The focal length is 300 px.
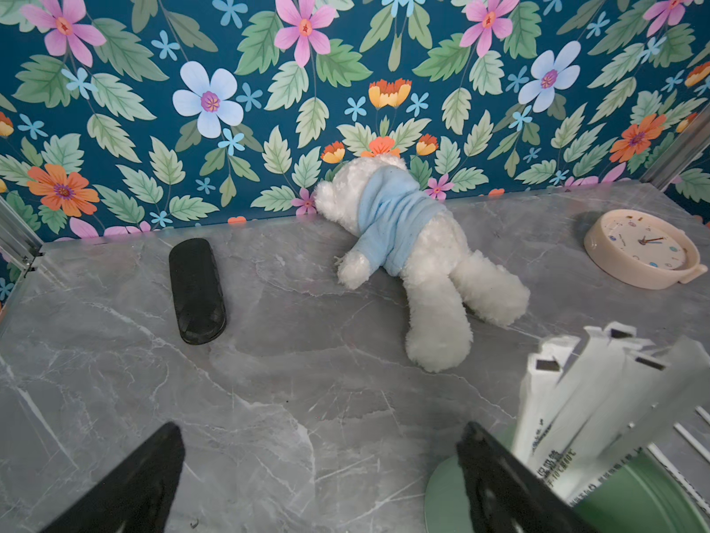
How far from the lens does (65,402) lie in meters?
0.30

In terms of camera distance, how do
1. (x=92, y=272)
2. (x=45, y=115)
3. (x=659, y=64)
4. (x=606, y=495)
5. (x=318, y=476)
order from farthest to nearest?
(x=659, y=64), (x=92, y=272), (x=45, y=115), (x=318, y=476), (x=606, y=495)

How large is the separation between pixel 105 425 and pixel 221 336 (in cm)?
14.4

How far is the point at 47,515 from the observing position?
248 millimetres

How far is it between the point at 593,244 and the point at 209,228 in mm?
625

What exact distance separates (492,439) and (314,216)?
1.552 ft

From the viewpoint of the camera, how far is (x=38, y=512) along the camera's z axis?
248 mm

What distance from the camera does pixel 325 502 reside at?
0.925ft

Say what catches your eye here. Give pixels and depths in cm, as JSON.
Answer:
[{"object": "cup", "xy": [643, 488], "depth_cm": 18.8}, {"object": "black oblong case", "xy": [195, 290], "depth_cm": 37.0}]

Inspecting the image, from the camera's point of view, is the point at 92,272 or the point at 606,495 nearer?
the point at 606,495

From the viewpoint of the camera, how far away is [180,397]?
32.2cm

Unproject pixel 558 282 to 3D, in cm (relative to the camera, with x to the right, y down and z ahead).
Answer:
(30.4, 2.3, 48.3)

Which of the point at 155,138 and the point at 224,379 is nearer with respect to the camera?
the point at 224,379

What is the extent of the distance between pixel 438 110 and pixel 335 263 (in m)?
0.27

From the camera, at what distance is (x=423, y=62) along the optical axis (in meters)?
0.41

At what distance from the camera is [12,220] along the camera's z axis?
0.40 metres

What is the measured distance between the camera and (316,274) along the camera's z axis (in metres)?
0.45

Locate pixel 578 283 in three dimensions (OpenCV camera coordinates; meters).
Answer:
(0.335, 0.024, 0.487)
